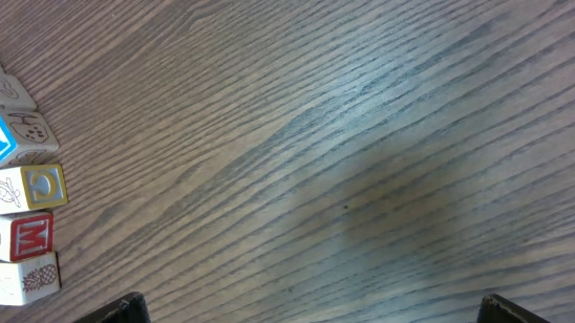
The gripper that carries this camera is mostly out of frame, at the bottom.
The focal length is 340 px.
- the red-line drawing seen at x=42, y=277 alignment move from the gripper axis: 19.7 centimetres left / 9.1 centimetres down.
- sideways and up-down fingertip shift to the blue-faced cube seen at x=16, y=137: 19.3 centimetres left / 0.9 centimetres up.
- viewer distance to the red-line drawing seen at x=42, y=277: 24.7 centimetres.
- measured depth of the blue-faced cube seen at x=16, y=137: 22.0 centimetres.
